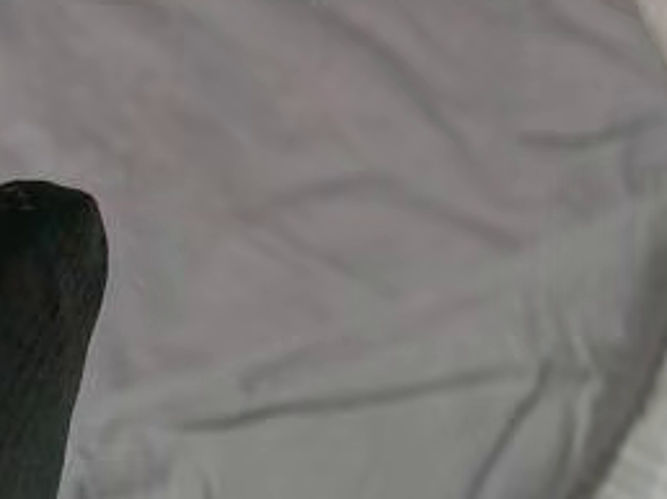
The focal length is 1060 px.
Taking the spot at x=202, y=433 as the reference, the spot at x=492, y=130 is farther away by 16.3 cm.
Of the spot at x=645, y=448 and the spot at x=37, y=267, the one in front from the camera's view is the spot at x=37, y=267.
Judging by eye, the spot at x=461, y=283 is 47.8 cm from the camera.
